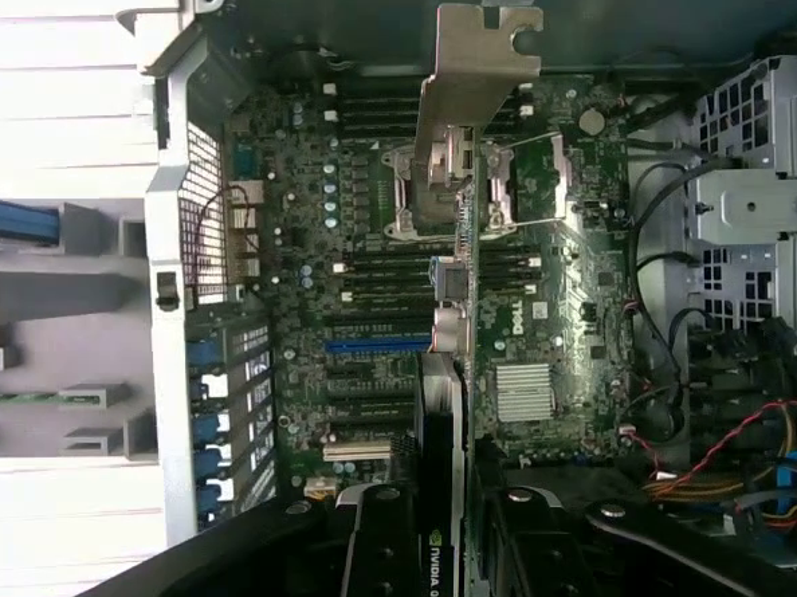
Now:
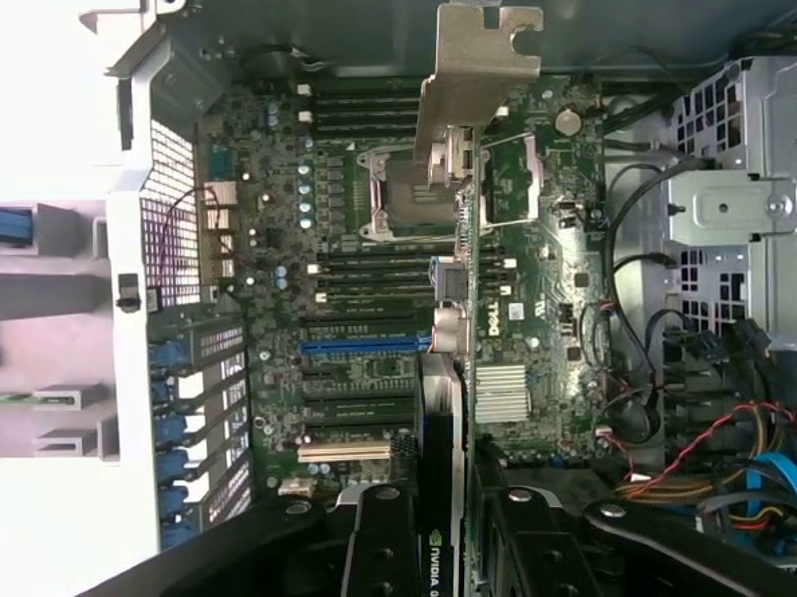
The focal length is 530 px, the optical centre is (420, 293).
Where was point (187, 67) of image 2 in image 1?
[219, 66]
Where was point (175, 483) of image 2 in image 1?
[208, 482]
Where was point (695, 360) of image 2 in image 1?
[722, 358]
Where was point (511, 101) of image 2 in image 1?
[535, 100]
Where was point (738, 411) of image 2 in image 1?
[767, 409]
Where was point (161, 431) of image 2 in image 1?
[196, 429]
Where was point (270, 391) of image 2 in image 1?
[295, 390]
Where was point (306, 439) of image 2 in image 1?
[331, 438]
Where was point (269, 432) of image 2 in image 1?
[293, 431]
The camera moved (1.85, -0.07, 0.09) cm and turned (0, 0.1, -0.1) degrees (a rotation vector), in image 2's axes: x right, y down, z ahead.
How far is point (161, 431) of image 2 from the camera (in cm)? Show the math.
Same point in image 1: (196, 429)
Lens distortion: small
Without the rotation = (196, 429) rotated by (0, -0.1, 0.1) degrees = (195, 429)
Parallax in x = 195 - 161 = 34 px
Pixels from centre = 195 - 420 = -225 px
Depth = (focal length * move right - pixels from centre * move ahead) / parallax = (530 * 1.85 - (-225) * 0.09) / 34 = (980.5 - (-20.25)) / 34 = 1000.75 / 34 = 29.4 cm
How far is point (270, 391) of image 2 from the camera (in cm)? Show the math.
Same point in image 1: (295, 390)
Lens distortion: small
Without the rotation = (295, 390) rotated by (0, -0.1, 0.1) degrees = (294, 390)
Parallax in x = 294 - 270 = 24 px
Pixels from centre = 294 - 420 = -126 px
Depth = (focal length * move right - pixels from centre * move ahead) / parallax = (530 * 1.85 - (-126) * 0.09) / 24 = (980.5 - (-11.34)) / 24 = 991.84 / 24 = 41.3 cm
